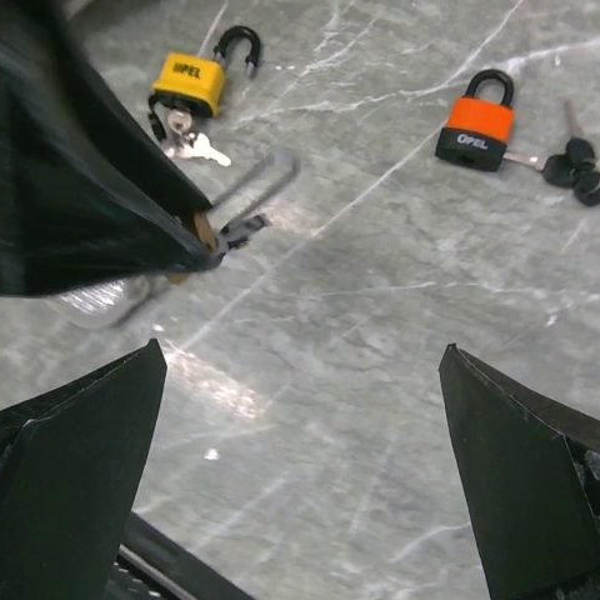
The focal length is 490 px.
**how far ahead of the gripper tips is the black shackle at (238, 31) along its axis**
Still 0.331 m.

**How far off are the gripper fingertips from the orange padlock?**
0.249 m away.

**Which way should I jog the tool to line it up with the key at (556, 171), left or right?**
Right.

**how much left or right till im lined up with the black shackle at (238, 31)**
Approximately 0.061 m to the left.

**Distance the end effector must still advance to come level with the key at (556, 171)?**
Around 0.205 m to go.

